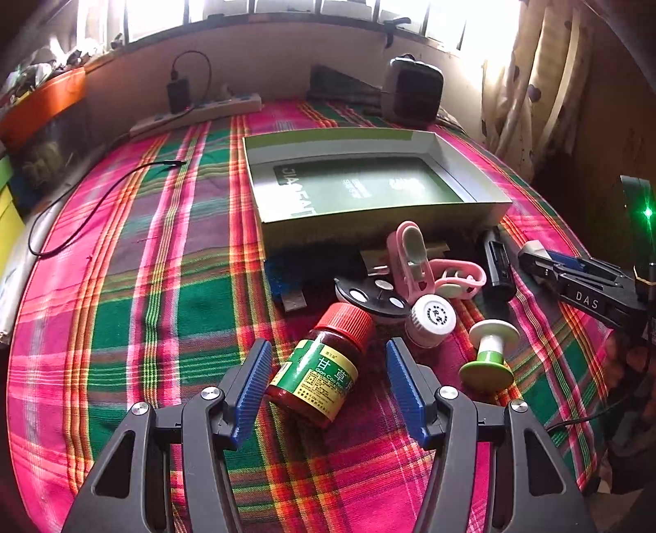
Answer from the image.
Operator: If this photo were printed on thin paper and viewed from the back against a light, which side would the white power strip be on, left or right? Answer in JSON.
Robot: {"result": "right"}
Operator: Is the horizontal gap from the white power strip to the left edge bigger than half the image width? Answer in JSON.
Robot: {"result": "no"}
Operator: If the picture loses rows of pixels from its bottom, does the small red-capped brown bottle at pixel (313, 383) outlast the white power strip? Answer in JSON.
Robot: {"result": "no"}
